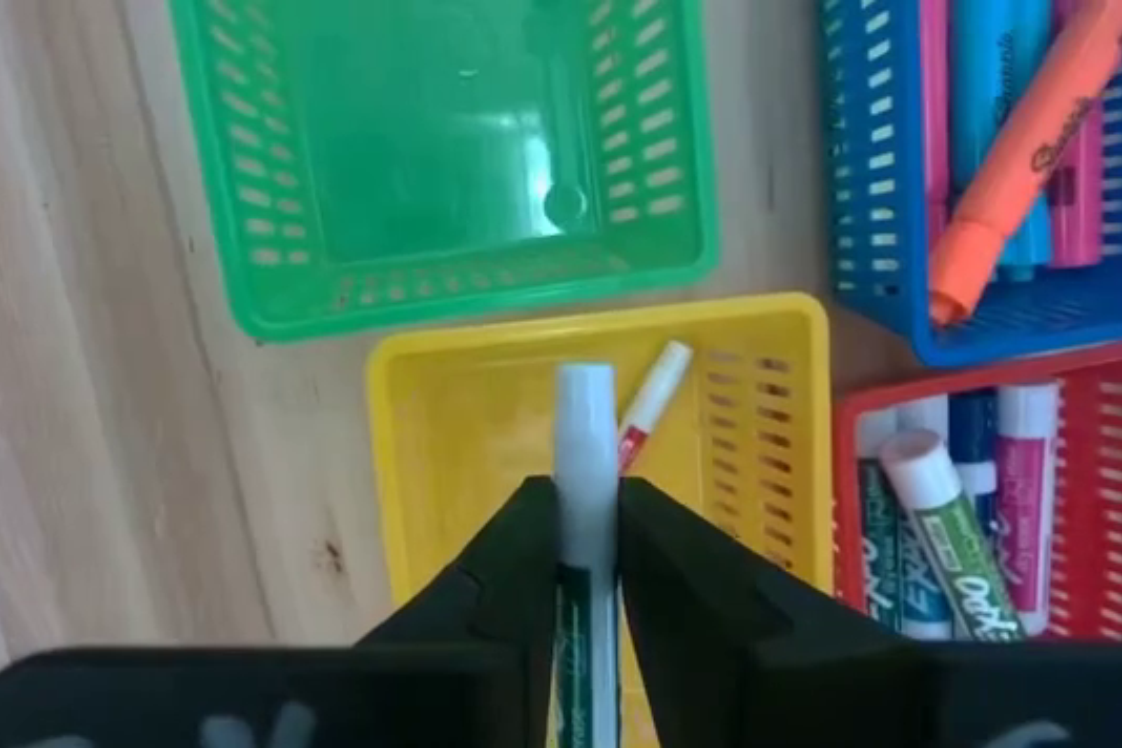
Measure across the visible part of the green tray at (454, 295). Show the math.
True size ≈ 11.3 cm
Edges: (205, 173), (709, 125)
Size in the image = sqrt((709 - 205)^2 + (173 - 125)^2) = 506 px
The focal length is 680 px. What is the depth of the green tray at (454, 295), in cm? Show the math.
Depth = focal length * true size / size in the image = 680 * 11.3 / 506 = 15.2 cm
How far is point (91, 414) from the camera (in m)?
0.202
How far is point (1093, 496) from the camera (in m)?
0.220
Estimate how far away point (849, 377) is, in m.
0.232
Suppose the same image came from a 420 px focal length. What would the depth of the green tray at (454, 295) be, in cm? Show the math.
Depth = focal length * true size / size in the image = 420 * 11.3 / 506 = 9.4 cm
